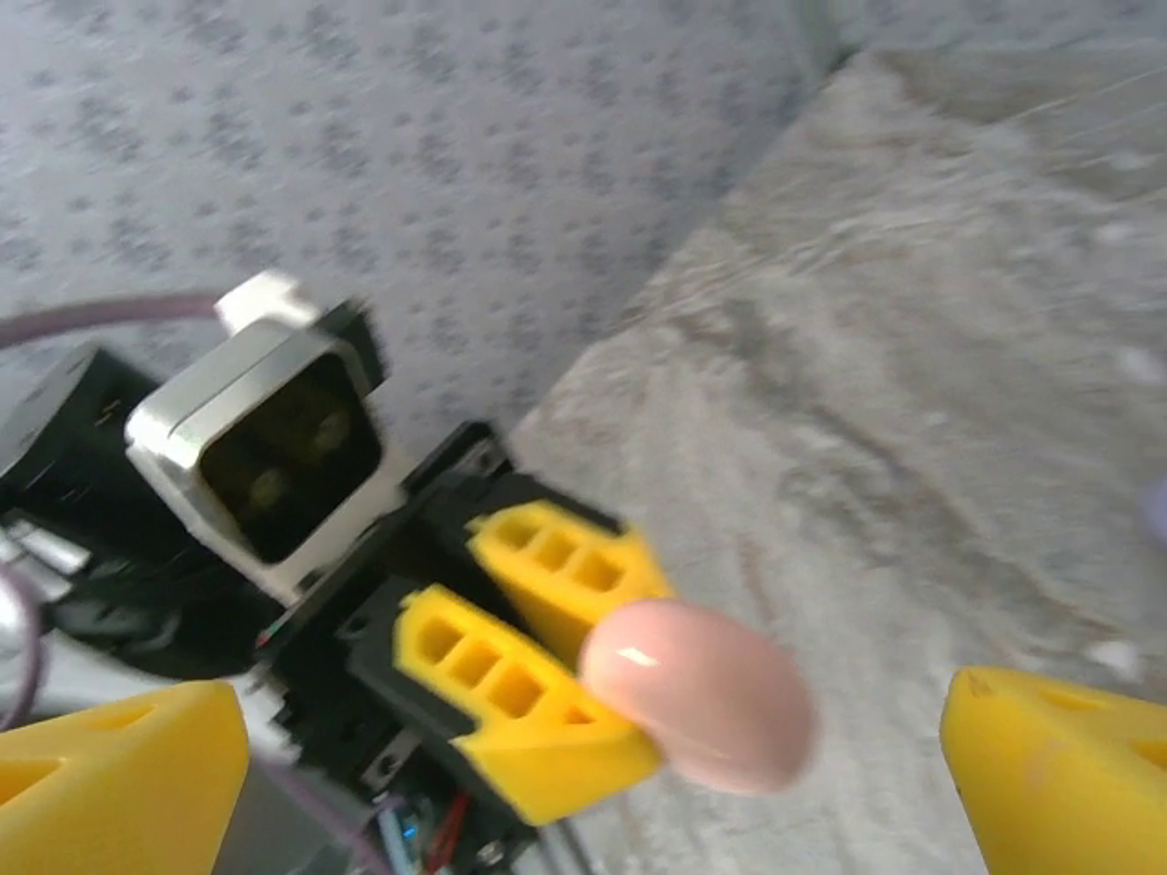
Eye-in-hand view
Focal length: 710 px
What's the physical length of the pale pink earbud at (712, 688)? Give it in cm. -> 5 centimeters
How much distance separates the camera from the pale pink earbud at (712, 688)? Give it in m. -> 0.13 meters
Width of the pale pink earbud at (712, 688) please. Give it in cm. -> 3 centimeters
